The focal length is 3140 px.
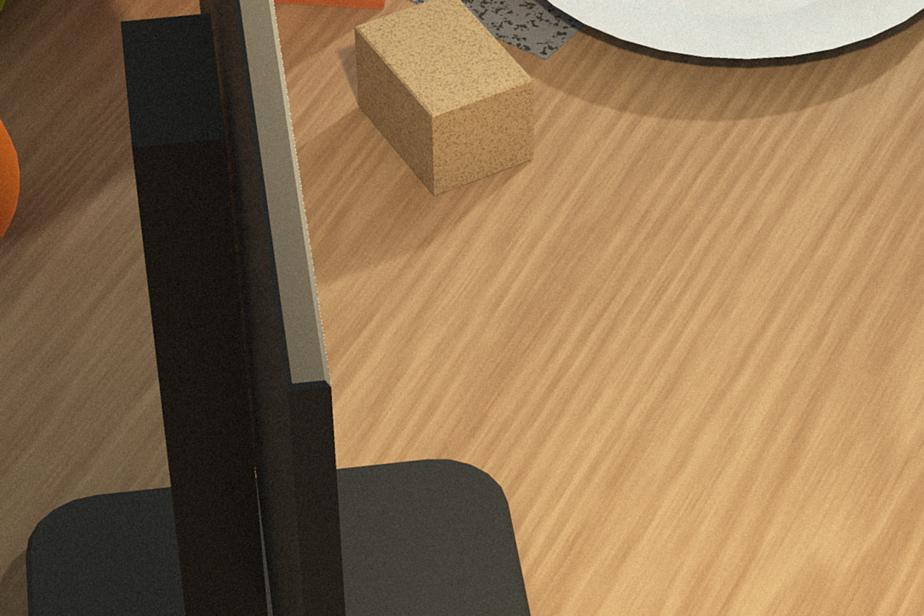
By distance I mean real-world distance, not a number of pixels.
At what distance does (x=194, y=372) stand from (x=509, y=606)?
0.717ft

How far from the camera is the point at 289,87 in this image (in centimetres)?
129.4

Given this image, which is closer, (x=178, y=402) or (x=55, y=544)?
(x=178, y=402)

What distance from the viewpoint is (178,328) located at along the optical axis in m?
0.879

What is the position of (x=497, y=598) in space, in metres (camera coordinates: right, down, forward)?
(0.012, 0.099, 1.074)

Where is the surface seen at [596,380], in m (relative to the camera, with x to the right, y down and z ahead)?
(0.050, 0.027, 1.165)

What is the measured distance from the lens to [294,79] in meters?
1.298

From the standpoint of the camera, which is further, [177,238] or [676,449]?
[676,449]

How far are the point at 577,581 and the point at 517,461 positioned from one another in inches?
2.44

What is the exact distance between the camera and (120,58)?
51.57 inches

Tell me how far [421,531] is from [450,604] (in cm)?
3.5

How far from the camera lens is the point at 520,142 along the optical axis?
124.8 centimetres

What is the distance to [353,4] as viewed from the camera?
4.367 ft

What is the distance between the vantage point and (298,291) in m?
0.587

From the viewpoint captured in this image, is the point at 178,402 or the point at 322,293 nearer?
the point at 178,402

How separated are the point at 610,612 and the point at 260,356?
1.135 feet

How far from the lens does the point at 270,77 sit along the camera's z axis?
2.080 ft
